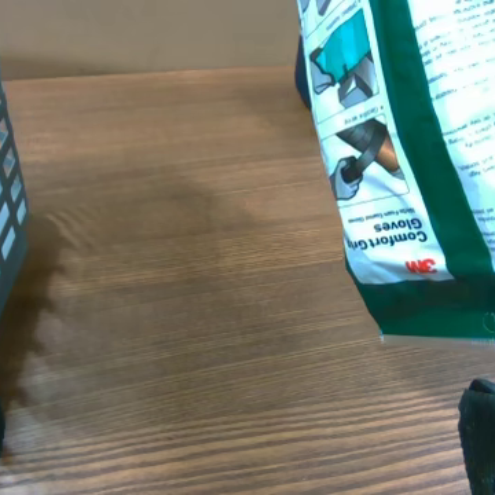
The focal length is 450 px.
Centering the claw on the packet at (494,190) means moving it 0.104 meters to the right and 0.015 meters up.
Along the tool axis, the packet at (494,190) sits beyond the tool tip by 0.098 meters.
